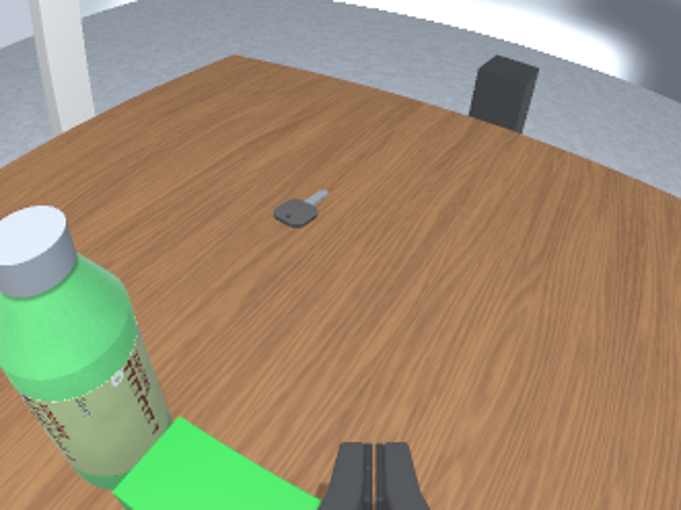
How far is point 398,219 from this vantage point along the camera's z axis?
364 millimetres

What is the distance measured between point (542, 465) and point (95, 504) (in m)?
0.21

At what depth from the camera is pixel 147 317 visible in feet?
0.91

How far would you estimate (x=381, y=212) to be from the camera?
36.9 centimetres

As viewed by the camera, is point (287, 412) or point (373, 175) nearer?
point (287, 412)

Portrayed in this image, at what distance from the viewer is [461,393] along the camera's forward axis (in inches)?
9.81

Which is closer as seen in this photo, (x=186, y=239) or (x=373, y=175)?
(x=186, y=239)

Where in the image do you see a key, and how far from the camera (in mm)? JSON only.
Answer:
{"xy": [299, 210], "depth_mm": 358}

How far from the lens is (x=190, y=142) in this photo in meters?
0.44

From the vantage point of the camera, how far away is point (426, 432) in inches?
9.07

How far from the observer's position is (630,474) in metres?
0.21

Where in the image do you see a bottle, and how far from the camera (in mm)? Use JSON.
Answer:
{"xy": [73, 346], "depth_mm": 143}

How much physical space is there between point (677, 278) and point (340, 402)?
28.8cm

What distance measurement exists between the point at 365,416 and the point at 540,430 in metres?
0.09

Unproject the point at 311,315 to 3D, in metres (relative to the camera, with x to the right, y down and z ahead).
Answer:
(-0.017, 0.035, 0.286)

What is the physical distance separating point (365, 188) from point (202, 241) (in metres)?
0.14

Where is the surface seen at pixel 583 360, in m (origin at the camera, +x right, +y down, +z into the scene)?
(0.143, 0.062, 0.269)

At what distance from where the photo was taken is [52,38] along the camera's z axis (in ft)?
5.43
